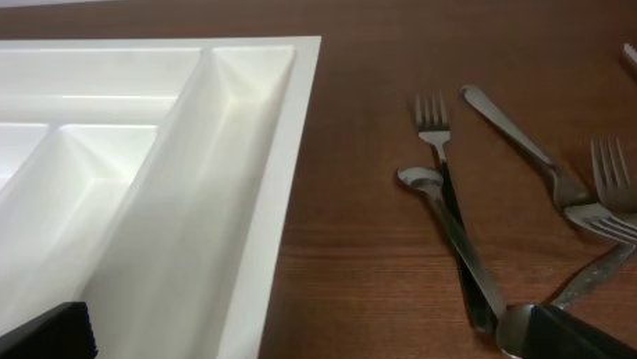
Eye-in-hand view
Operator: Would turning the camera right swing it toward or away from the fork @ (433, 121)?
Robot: toward
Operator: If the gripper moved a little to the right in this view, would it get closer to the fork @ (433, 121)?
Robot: yes
